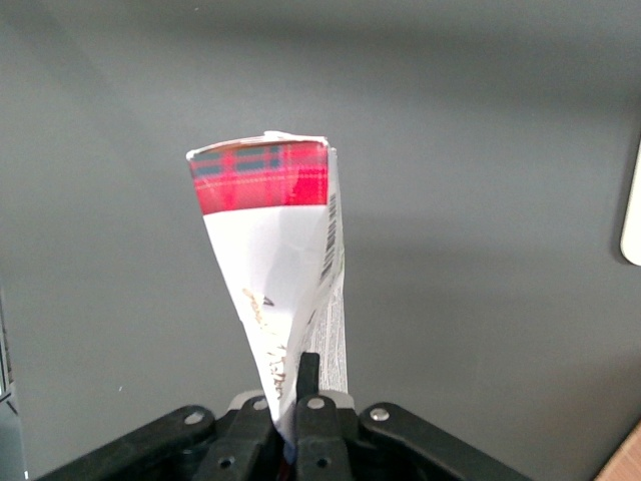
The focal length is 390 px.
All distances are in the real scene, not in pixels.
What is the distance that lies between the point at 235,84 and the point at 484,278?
0.469m

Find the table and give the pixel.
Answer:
(481, 150)

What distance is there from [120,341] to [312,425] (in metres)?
0.636

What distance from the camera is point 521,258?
593 mm

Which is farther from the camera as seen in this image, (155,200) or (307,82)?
(155,200)

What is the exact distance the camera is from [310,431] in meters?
0.098

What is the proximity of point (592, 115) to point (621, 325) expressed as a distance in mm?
330

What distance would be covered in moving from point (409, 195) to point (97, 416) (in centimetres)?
64.0

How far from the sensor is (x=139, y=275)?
2.005 ft

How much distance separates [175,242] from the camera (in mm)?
599

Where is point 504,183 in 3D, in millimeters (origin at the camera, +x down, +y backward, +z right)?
(-91, -571, 267)

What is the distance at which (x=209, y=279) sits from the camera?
24.00 inches

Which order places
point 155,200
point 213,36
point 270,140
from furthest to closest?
point 155,200
point 213,36
point 270,140

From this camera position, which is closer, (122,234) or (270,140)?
(270,140)

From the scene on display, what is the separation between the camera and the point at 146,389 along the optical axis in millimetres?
652

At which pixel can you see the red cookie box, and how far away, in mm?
(285,251), 111 mm

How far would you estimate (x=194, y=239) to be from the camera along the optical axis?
59.8 cm

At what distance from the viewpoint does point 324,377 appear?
0.186 m

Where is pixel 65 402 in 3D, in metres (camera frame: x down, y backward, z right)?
(0.268, -0.661, -0.441)
